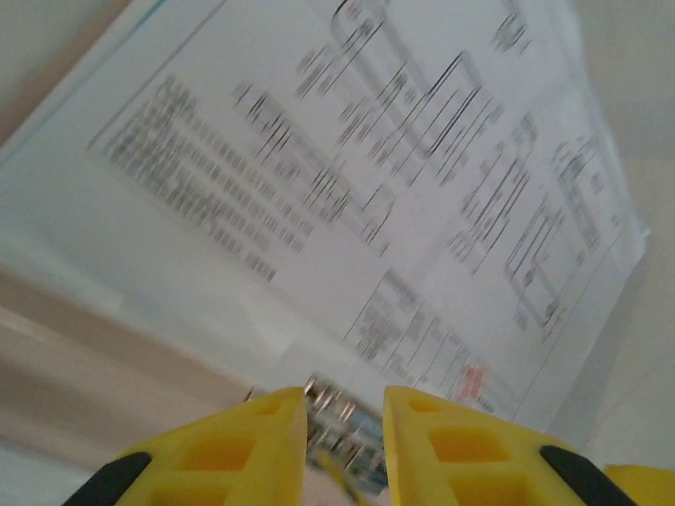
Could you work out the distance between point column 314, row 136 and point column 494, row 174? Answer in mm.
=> 94 millimetres
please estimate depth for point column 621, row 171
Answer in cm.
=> 25.2 centimetres
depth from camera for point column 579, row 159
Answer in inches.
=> 8.8 inches
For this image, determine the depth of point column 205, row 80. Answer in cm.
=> 11.4 centimetres
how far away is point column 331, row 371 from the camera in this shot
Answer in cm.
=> 16.1 centimetres
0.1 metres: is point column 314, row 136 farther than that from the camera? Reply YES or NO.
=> YES
